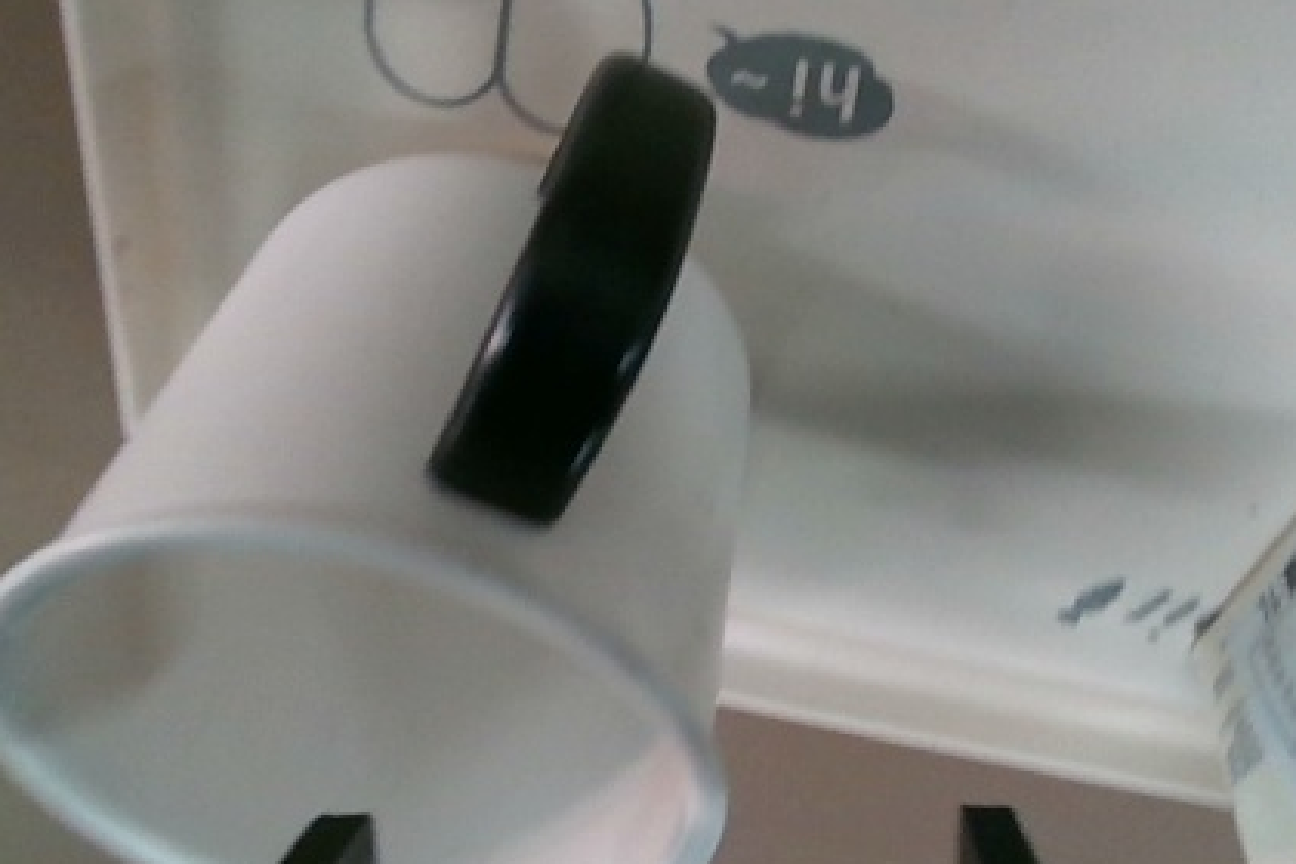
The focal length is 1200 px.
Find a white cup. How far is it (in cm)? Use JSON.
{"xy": [276, 627], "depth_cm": 20.0}
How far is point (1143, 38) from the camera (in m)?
0.17
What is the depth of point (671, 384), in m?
0.17
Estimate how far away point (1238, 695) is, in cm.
23.1
